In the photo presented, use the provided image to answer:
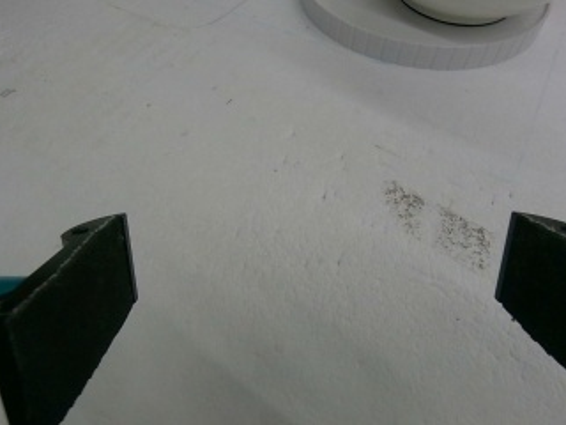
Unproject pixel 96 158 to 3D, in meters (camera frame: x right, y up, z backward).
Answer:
(-0.093, 0.027, -0.188)

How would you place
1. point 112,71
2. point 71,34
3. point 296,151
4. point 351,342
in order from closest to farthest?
point 351,342 < point 296,151 < point 112,71 < point 71,34

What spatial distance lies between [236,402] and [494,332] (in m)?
0.10

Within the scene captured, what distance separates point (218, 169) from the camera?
0.19 m

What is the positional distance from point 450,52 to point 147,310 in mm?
215

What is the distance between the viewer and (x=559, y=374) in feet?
0.45

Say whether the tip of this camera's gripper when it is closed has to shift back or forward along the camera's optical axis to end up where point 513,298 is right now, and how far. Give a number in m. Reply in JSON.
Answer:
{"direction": "back", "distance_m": 0.024}

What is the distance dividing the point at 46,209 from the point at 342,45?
0.19m

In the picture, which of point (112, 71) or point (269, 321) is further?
point (112, 71)

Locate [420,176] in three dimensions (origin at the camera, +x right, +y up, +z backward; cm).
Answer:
(6.6, 1.7, -18.6)

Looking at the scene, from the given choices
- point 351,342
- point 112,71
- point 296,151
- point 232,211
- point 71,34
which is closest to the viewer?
point 351,342

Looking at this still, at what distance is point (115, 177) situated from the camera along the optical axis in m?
0.18

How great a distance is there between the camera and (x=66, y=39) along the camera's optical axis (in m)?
0.24

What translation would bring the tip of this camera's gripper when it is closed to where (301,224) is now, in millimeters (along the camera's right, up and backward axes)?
(2, 1, -57)

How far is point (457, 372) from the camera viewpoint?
13.7 cm

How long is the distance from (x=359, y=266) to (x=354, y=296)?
13mm

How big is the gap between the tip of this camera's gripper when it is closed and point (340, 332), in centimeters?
5.2

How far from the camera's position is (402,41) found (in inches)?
8.96

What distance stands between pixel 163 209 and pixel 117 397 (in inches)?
3.05

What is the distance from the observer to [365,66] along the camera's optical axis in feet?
0.77

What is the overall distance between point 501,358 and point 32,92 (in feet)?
0.86

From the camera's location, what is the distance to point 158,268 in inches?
6.16

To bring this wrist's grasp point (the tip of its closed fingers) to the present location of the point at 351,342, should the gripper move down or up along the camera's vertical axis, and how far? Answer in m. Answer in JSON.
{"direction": "down", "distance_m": 0.041}

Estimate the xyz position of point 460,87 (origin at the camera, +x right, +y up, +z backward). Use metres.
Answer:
(0.103, 0.072, -0.224)

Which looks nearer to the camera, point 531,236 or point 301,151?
point 531,236

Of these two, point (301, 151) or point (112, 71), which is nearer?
point (301, 151)

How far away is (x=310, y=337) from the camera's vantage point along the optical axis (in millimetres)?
142
